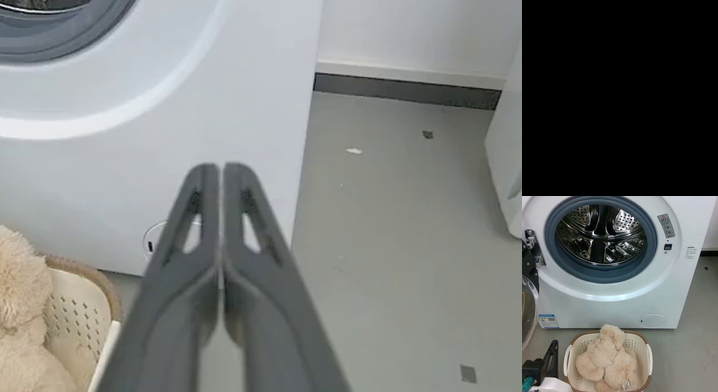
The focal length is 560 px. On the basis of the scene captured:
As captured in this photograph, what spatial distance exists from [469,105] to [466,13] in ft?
0.609

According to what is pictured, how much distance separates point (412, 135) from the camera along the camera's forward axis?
980mm

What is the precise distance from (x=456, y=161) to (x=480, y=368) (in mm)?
373

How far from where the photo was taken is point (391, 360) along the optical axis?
666mm

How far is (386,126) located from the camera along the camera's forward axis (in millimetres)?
997

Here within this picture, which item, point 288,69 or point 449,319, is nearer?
point 288,69

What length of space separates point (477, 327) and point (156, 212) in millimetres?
412

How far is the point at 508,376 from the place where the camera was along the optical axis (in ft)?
2.162

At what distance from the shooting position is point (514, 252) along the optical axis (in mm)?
794

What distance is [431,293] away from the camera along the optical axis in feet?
2.424

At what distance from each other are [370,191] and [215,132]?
16.37 inches

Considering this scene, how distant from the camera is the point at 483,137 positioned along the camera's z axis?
0.979m

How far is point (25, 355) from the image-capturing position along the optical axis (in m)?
0.507

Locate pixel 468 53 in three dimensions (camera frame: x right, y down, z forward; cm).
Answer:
(35.3, -24.5, 96.1)

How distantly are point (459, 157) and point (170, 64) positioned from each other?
0.612 meters

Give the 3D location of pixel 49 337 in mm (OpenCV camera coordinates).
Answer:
(-220, 146, 568)

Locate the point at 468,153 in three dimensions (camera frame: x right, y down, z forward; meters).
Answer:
(0.342, -0.072, 0.947)

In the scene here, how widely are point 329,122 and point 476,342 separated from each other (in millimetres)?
453

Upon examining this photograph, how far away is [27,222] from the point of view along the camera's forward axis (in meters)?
0.643
